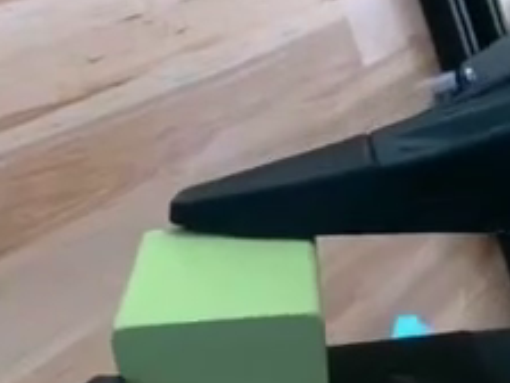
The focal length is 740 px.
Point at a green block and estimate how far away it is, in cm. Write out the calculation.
Pixel: (224, 359)
Edges: (115, 359), (326, 350)
Apparent span = √((326 − 115)² + (359 − 350)²) = 211 px
Real span ≈ 3.2 cm
Distance from the camera = focal length × real span / apparent span = 740 × 3.2 / 211 = 11.2 cm
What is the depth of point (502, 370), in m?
0.154
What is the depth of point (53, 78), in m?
0.306
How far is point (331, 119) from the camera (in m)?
0.425
